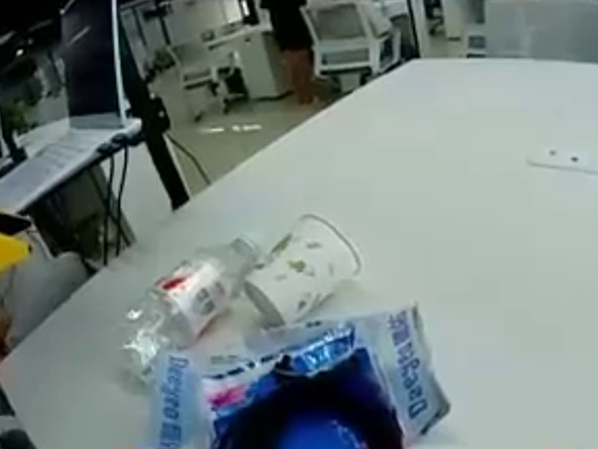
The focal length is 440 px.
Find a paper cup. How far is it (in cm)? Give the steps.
Position in the image: (316, 256)
Edge pixels: (260, 313), (340, 234)
Apparent size = √((340 - 260)² + (313 - 234)²) = 112 px
Actual size ≈ 9.0 cm
Depth = focal length · actual size / apparent size = 440 · 9.0 / 112 = 35.4 cm
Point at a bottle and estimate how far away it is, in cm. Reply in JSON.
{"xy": [200, 287], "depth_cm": 35.5}
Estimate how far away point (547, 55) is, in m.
1.006
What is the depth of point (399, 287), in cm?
37.5
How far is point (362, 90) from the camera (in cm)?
92.7
